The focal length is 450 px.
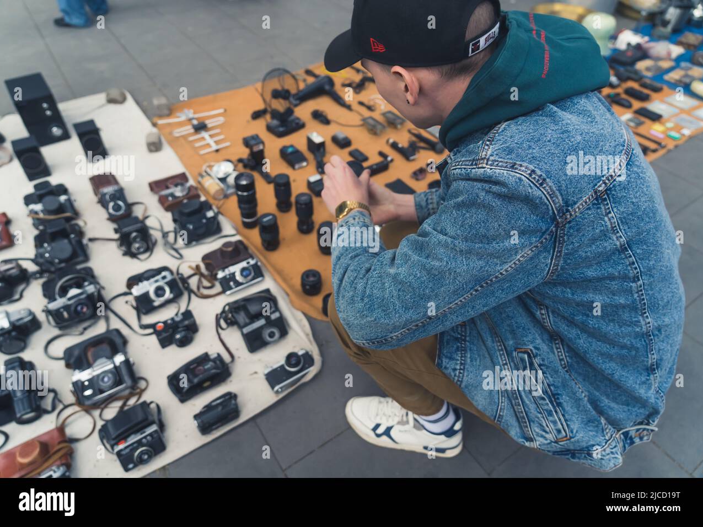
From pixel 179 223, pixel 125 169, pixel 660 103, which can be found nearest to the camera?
pixel 179 223

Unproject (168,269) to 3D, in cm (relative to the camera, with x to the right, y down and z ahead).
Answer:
(-95, 3, 232)

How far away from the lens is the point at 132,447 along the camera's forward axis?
1.77m

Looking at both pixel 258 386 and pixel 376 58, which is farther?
pixel 258 386

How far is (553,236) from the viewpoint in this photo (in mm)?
1015

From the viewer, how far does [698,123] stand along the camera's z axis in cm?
375

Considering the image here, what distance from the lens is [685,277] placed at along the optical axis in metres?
2.62

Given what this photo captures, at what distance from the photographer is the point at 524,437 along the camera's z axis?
1.43 metres

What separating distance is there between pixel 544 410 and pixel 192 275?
1.85 metres

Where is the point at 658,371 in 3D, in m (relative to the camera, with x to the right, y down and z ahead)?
(0.86, 0.30, 1.25)

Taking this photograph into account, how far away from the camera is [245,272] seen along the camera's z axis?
240 cm

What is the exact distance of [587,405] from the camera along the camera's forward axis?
4.34 feet

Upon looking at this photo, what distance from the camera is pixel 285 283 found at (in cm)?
245

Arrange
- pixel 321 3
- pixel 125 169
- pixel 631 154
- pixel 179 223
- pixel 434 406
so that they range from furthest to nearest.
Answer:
pixel 321 3, pixel 125 169, pixel 179 223, pixel 434 406, pixel 631 154

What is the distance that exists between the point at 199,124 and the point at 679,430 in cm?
349

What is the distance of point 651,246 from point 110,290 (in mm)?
2387

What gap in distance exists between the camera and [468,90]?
1101 millimetres

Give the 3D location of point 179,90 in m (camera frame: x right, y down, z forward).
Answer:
(-1.49, -1.50, 3.87)

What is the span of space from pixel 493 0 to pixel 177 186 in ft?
7.39

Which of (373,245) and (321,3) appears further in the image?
(321,3)

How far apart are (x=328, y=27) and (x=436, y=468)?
4733 millimetres

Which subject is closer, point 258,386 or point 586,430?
point 586,430

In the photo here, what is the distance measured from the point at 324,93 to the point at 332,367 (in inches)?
101
